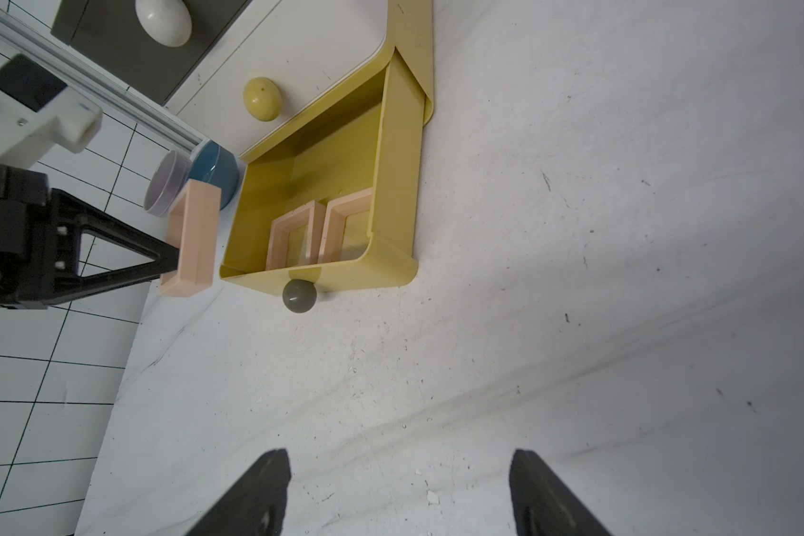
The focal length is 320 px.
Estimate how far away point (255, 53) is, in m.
0.233
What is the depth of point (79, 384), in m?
0.542
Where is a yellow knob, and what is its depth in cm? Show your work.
Pixel: (260, 92)
Opposite edges: (243, 99), (281, 99)
Span in the image = 281 - 243 = 38 px
Real span ~ 2.8 cm
Depth = focal length * real span / span in the image = 320 * 2.8 / 38 = 23.6 cm
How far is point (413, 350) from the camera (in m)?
0.234
